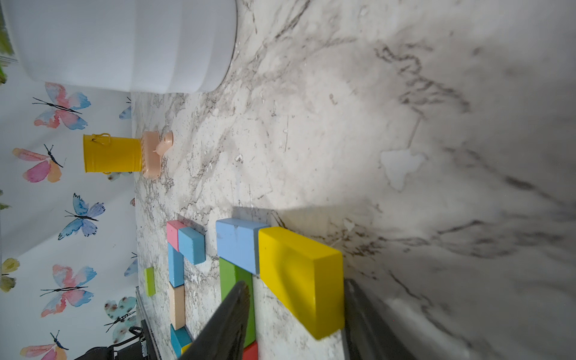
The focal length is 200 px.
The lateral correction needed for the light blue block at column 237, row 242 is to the left.
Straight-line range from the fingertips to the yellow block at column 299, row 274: 14 millimeters.
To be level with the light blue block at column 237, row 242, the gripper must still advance 50 millimeters.
